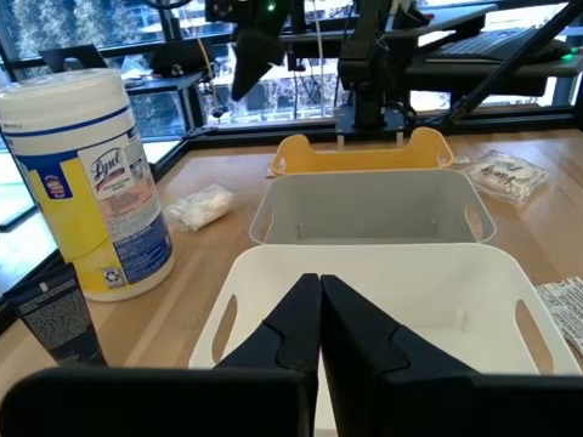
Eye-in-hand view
**Question:** Trimming one side off the image so that the part of the white tray seen at (448, 287) is cut out, which side goes, the right or left?
**Answer:** right

**Question:** Which image half, left or right, should the arm drop a lid in so it is on the other side from the part of the white tray seen at (448, 287)?
**Answer:** left

